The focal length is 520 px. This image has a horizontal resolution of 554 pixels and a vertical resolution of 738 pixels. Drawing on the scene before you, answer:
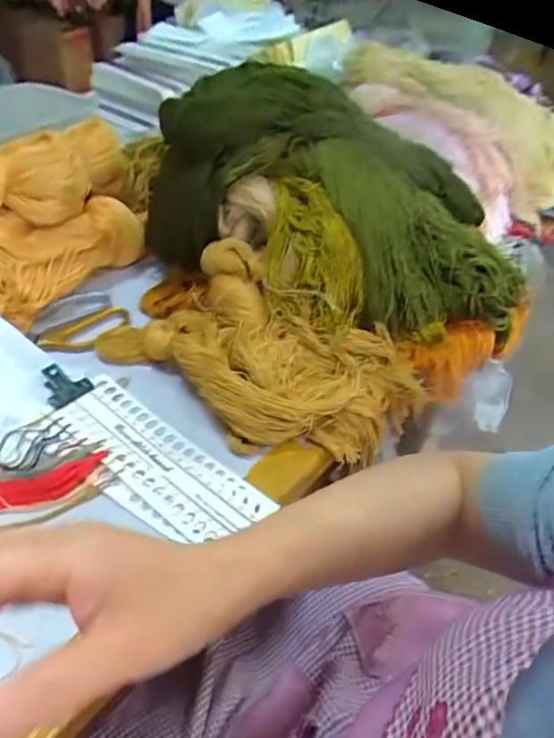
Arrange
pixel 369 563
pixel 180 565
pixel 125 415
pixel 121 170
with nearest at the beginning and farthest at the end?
1. pixel 180 565
2. pixel 369 563
3. pixel 125 415
4. pixel 121 170

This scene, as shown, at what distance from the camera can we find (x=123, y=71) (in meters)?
1.069

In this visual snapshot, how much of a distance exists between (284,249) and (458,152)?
45.6 cm

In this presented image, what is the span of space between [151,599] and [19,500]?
289mm

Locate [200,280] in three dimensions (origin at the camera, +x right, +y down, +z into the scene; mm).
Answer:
(-98, -114, 662)

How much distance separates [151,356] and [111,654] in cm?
41.0

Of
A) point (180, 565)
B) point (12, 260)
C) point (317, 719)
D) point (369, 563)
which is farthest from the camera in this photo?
point (12, 260)

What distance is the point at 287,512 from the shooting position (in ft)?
1.031

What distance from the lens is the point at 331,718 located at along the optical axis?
38.7 centimetres

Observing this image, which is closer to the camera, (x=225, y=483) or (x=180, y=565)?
(x=180, y=565)

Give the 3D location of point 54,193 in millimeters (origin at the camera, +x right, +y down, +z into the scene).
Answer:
(-257, -202, 595)

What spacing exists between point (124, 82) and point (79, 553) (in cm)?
111.8

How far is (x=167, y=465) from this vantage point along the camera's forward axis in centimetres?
48.9

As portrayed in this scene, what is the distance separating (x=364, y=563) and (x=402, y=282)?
0.343 m

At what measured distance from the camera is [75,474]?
0.466 m

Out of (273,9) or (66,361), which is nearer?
(66,361)

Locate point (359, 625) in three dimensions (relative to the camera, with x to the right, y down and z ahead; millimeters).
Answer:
(80, 249, 502)

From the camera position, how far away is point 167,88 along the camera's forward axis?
39.59 inches

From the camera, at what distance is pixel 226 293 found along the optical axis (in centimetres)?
59.5

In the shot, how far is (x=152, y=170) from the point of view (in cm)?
78.0

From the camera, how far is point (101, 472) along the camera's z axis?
47.6 cm

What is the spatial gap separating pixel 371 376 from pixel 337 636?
0.270m

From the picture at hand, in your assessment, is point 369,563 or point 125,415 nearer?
point 369,563
